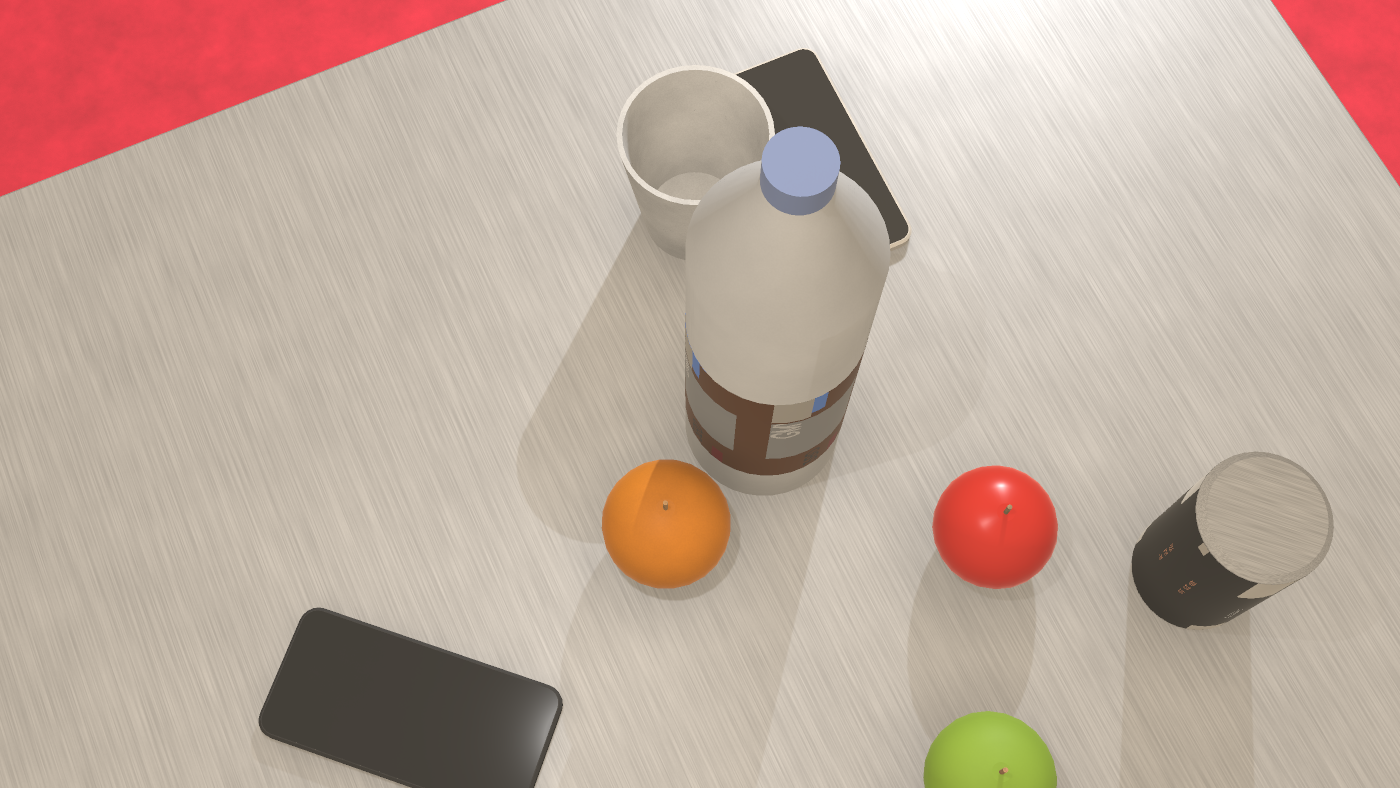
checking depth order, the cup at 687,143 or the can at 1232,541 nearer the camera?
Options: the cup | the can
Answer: the can
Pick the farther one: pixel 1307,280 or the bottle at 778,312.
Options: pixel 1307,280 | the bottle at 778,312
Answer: pixel 1307,280
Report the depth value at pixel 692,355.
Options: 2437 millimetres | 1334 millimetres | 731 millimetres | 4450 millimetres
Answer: 731 millimetres
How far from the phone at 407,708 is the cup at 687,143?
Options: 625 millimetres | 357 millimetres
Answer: 357 millimetres
